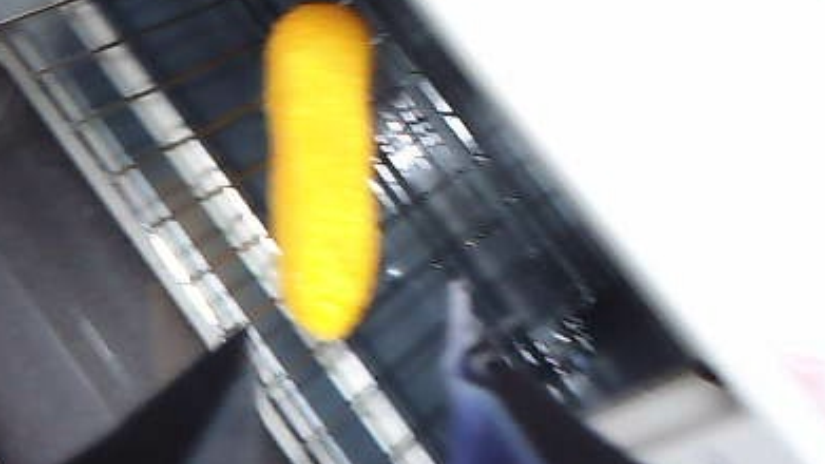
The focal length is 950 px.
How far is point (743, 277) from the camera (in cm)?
26.6
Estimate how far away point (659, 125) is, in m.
0.282
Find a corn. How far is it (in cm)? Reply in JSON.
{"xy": [317, 60], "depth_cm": 34.2}
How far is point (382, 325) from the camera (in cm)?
39.2
